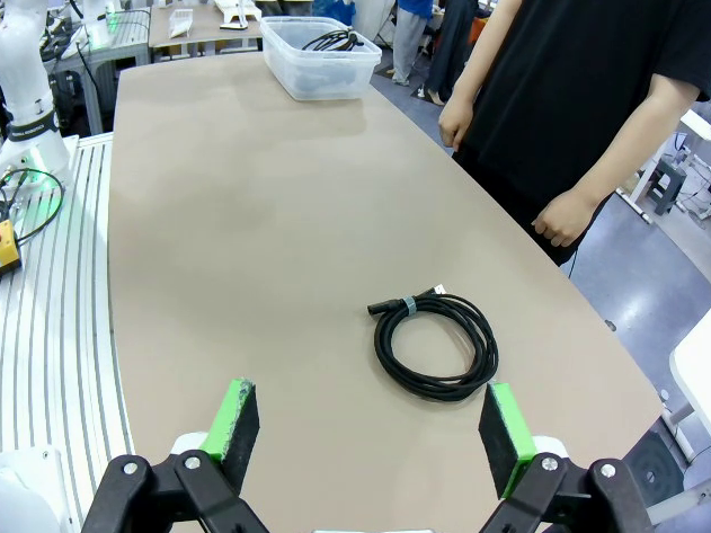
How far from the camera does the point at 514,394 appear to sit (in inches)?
16.16

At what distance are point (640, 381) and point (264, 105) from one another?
82.7 cm

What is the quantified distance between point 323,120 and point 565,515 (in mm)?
780

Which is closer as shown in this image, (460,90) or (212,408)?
(212,408)

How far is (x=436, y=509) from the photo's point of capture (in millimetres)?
314

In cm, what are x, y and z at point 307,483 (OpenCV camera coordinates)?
(-4.2, 18.8, 31.6)

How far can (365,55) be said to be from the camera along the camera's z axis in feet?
2.49

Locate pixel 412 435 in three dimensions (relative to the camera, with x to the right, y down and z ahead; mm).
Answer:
(55, 161, 364)

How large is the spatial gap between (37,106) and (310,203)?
2.176ft

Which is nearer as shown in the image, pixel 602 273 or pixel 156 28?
pixel 156 28

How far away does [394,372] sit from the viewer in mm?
397

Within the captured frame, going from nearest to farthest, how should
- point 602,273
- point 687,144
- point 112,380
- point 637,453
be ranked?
point 112,380 → point 637,453 → point 602,273 → point 687,144

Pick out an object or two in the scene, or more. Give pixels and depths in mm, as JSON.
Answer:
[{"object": "lone coil", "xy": [436, 344], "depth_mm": 443}]

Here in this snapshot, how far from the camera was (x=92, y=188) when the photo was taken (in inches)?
29.33

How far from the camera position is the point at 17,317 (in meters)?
0.51

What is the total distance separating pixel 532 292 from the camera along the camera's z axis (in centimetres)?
52.6

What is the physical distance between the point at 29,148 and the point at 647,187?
344.8cm

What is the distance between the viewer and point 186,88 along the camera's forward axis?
31.61 inches
